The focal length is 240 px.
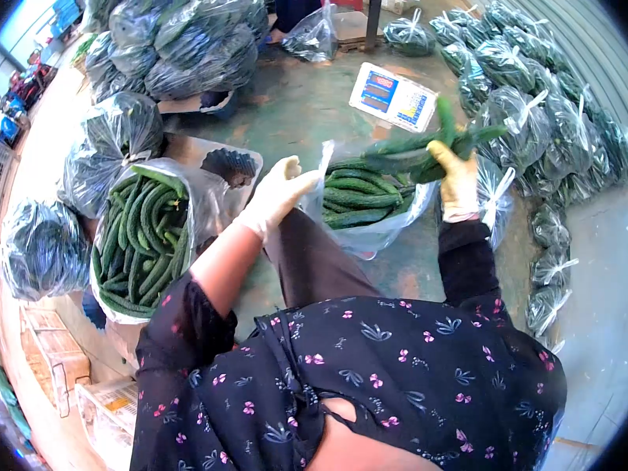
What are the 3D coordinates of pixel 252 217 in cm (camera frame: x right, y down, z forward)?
(-8.4, -2.4, 31.7)

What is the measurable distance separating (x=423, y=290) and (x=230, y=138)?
1051 mm

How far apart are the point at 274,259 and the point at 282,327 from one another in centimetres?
21.8

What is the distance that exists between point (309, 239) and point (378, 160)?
0.195 m

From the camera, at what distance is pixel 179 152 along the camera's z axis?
2.696 feet

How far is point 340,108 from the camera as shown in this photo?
997 mm

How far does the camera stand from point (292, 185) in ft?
1.127

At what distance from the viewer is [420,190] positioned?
564 millimetres

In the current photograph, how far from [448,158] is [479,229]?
0.399 ft

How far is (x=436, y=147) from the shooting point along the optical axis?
0.306 meters

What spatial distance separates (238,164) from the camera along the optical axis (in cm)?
87.7

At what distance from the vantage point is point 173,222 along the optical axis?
0.724m

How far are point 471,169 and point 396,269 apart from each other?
61.7cm

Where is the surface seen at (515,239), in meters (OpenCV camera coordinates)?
(0.995, 0.026, 0.872)

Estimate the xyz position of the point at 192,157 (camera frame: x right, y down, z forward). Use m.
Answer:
(-0.470, -0.302, 0.812)

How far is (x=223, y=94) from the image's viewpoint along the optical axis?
2.841ft

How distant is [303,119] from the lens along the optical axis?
99.3 centimetres
